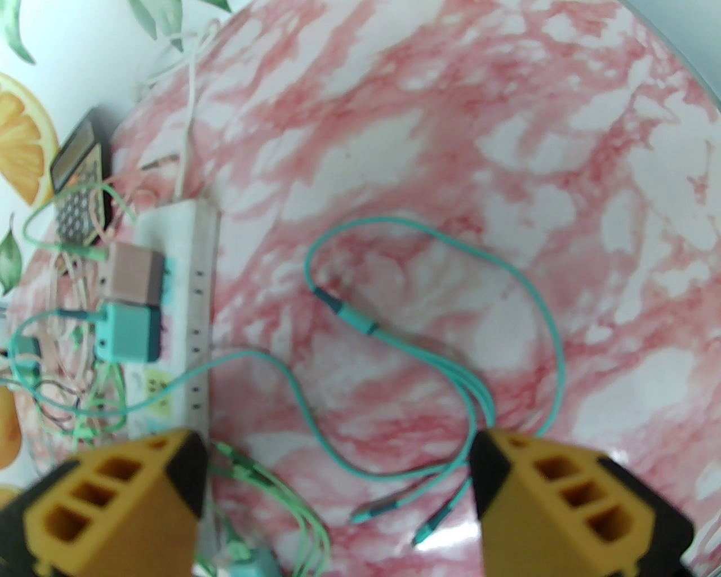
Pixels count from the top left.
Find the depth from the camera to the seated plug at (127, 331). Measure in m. About 0.222 m.
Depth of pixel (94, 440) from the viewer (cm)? About 32.1 cm.
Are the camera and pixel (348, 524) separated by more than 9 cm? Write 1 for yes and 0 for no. 1
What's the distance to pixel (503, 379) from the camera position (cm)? About 17.8 cm.
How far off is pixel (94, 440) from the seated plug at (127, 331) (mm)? About 224 mm.
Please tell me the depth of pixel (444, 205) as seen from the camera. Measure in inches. About 8.1 in.
